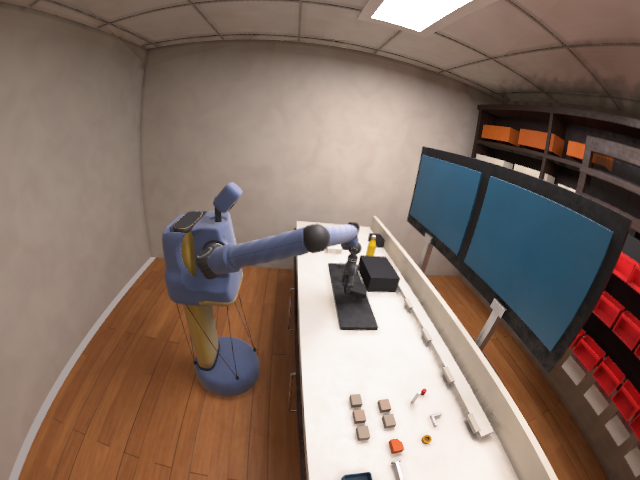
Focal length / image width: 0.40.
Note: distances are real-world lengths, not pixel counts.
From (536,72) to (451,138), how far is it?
1603 millimetres

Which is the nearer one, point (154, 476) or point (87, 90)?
point (154, 476)

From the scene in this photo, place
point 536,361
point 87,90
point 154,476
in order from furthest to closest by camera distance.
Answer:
point 536,361
point 87,90
point 154,476

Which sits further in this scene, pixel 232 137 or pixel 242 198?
pixel 242 198

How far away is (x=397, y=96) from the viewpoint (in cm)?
272.5

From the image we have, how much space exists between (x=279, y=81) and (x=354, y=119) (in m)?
1.006

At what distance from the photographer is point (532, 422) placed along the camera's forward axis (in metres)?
1.370

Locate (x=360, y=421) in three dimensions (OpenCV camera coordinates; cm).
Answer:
(16.0, 71.8, 82.6)

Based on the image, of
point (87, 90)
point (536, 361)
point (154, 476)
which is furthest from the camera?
point (536, 361)

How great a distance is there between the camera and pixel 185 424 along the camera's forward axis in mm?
1345

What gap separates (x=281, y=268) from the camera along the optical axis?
358.3cm

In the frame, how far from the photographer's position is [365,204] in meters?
3.295

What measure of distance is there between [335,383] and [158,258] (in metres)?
3.409

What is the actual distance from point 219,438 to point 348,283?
57.01 inches

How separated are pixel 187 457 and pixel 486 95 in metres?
5.112

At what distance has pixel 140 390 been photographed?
1469 mm

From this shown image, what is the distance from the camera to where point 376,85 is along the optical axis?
104.53 inches

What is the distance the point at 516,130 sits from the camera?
216.2 centimetres

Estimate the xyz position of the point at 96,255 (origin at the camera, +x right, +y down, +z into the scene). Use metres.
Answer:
(-2.403, 0.167, 2.004)

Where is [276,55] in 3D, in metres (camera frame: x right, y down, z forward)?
(-0.506, -2.148, 2.408)

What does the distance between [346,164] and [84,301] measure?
339.9cm

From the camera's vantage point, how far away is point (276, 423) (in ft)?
5.024
